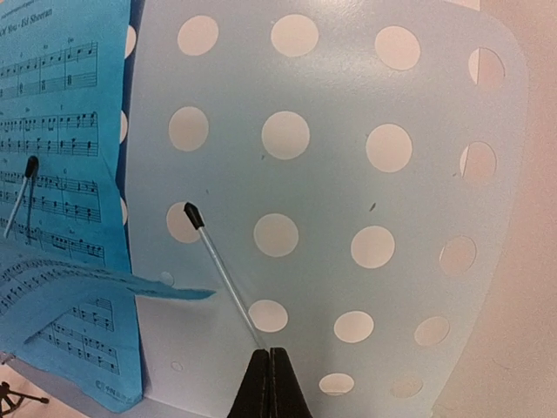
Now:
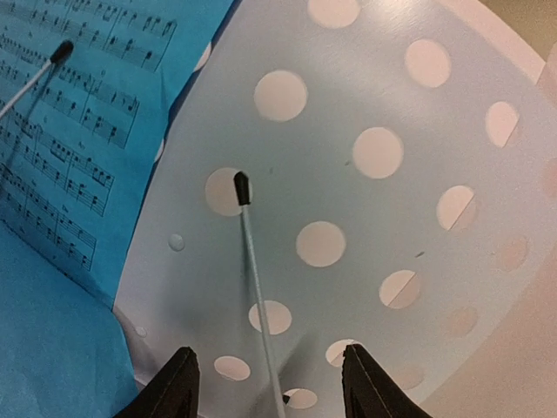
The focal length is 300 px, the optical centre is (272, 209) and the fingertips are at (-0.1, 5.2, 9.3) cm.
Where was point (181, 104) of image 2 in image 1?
[124, 171]
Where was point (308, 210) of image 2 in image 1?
[251, 210]
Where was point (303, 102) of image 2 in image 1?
[206, 124]
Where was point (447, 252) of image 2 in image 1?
[401, 193]
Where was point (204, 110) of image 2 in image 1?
[140, 168]
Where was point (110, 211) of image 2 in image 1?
[111, 274]
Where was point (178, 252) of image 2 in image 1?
[172, 286]
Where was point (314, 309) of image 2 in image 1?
[301, 294]
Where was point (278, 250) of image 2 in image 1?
[243, 254]
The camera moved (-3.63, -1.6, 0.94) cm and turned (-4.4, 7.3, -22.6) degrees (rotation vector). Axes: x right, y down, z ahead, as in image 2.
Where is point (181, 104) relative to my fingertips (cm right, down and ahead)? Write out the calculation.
Same point in image 1: (124, 171)
Lens distortion: too large to triangulate
Depth by eye ≈ 11.1 cm
Right of the camera ≈ -3.6 cm
Down from the camera ≈ -4.2 cm
Offset = (right, down, depth) − fingertips = (-3.6, -4.2, 11.1) − (-0.1, 5.2, 9.3) = (-3.5, -9.4, 1.8) cm
Is that point where the fingertips would close? no
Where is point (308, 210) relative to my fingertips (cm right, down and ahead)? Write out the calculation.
Same point in image 1: (251, 210)
Lens distortion: small
Corrected for the turn = (251, 210) rotated by (4.4, -7.3, 22.6) degrees = (219, 171)
Parallax in x = 219 − 308 = -89 px
Pixels from centre = 219 − 272 = -53 px
Depth = (focal length × move right − pixels from centre × move ahead) ÷ parallax = (300 × (-3.63) − (-53) × 0.94) ÷ (-89) = (-1089 − (-49.82)) ÷ (-89) = -1039.18 ÷ (-89) = 11.7 cm
Right of the camera = (x − centre x) × depth ÷ focal length = (308 − 272) × 11.7 ÷ 300 = 1.4 cm
Down from the camera = (y − centre y) × depth ÷ focal length = (210 − 209) × 11.7 ÷ 300 = 0.0 cm
Offset = (right, down, depth) − fingertips = (1.4, 0.0, 11.7) − (-0.1, 5.2, 9.3) = (1.5, -5.2, 2.4) cm
Is that point where the fingertips would close? no
